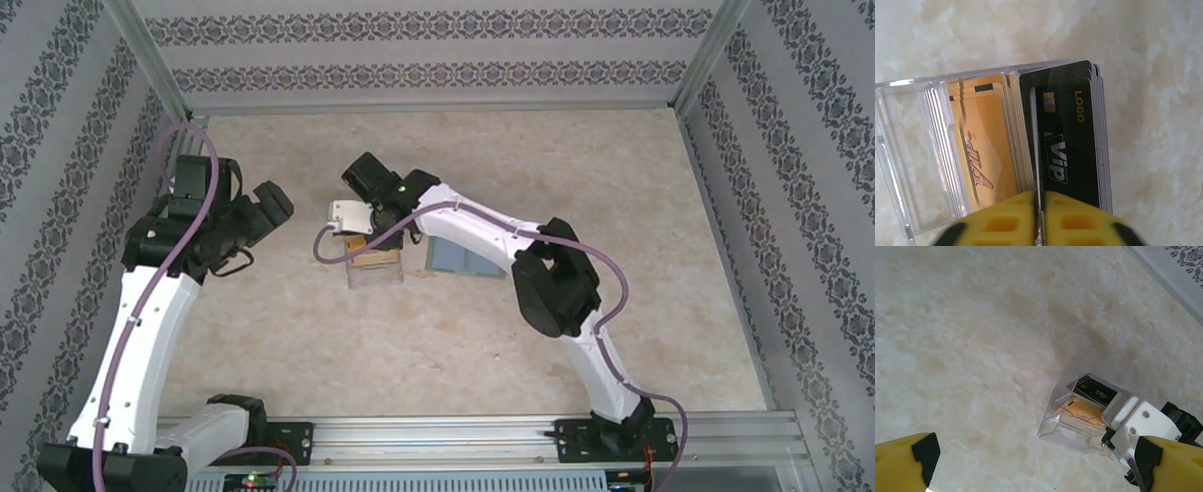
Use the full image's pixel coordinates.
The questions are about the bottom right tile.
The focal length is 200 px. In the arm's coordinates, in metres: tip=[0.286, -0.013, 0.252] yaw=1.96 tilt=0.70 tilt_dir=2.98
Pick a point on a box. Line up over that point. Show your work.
Box: pixel (1072, 425)
Spot straight below the gripper: (974, 410)
Offset right in the picture ≈ 0.175 m
Offset up in the picture ≈ -0.031 m
Picture right, in the arm's axes = (cos(yaw), sin(yaw)) = (cos(1.96), sin(1.96)) = (-0.379, 0.925)
Picture up, in the arm's axes = (-sin(yaw), cos(yaw)) = (-0.925, -0.379)
Move = offset right · picture right + offset up · picture up = 0.175 · (-0.379, 0.925) + (-0.031) · (-0.925, -0.379) = (-0.038, 0.174) m
Target = tip + move = (0.286, -0.013) + (-0.038, 0.174) = (0.248, 0.161) m
Distance to move = √((-0.038)² + 0.174²) = 0.178 m
Lined up to begin with (within 0.02 m)? 0.178 ≥ 0.02, so no
